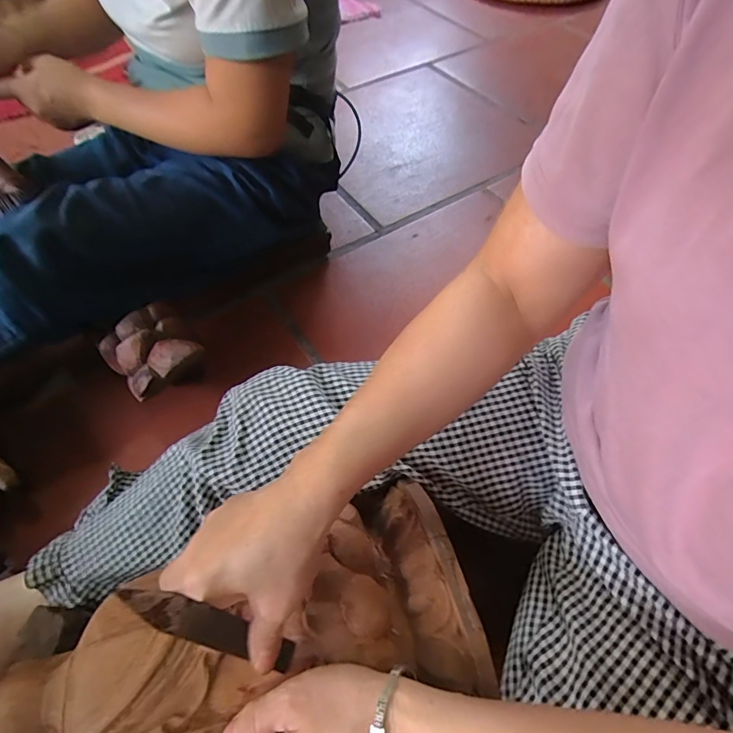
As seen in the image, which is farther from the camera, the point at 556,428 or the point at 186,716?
the point at 556,428

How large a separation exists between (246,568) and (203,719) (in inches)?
5.06

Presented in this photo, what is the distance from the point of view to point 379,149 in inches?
39.29

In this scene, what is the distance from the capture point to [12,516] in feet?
1.705

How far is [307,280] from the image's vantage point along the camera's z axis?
776mm

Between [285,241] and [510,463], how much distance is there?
0.447 meters

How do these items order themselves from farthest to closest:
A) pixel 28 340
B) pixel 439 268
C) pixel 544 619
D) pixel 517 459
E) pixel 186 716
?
pixel 439 268
pixel 28 340
pixel 517 459
pixel 544 619
pixel 186 716

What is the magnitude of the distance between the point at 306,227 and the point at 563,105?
0.489 metres

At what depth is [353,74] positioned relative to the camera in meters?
1.161

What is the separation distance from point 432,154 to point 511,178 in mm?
193

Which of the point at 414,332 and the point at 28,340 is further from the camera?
the point at 28,340

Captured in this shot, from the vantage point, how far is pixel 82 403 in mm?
665

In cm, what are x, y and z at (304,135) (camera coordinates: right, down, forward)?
(-8.7, -32.3, 60.7)

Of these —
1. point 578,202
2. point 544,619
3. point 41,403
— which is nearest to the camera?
point 578,202

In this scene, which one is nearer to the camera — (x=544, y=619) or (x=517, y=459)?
(x=544, y=619)

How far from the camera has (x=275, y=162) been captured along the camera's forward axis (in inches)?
22.70

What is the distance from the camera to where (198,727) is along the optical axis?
0.282m

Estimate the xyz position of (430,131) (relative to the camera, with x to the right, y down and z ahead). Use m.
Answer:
(0.156, -0.576, 1.064)

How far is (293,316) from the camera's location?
2.376 feet

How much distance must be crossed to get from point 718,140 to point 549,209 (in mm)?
88

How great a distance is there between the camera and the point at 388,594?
1.124 ft

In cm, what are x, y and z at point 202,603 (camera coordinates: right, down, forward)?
(-9.4, 13.6, 24.9)

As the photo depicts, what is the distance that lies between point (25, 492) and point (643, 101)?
0.704m
